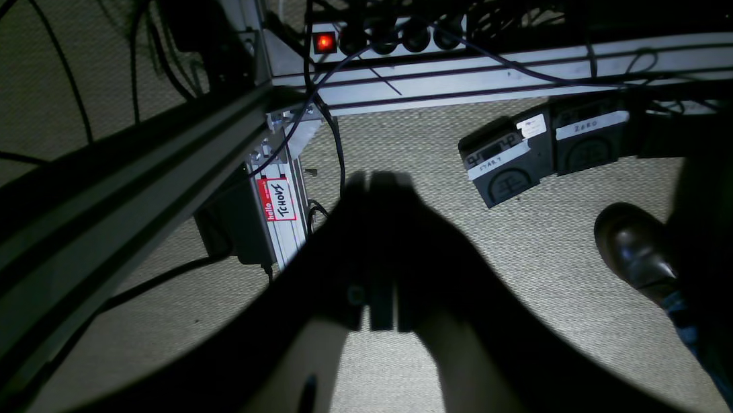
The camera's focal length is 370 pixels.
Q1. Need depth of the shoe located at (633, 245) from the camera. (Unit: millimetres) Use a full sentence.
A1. Measured from the camera, the shoe located at (633, 245) is 612 millimetres away.

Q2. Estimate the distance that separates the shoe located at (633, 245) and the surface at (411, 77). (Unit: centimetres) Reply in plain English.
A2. Straight-line distance, the shoe located at (633, 245) to the surface at (411, 77): 49.0 centimetres.

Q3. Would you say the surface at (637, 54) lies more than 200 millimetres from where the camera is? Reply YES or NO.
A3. YES.

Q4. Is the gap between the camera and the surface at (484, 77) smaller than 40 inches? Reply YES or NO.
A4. YES.

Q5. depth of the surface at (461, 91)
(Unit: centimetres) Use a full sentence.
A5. The surface at (461, 91) lies at roughly 47.4 centimetres from the camera.

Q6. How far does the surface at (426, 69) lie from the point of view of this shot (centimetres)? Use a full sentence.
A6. Along the camera's viewing axis, the surface at (426, 69) is 46.8 centimetres out.

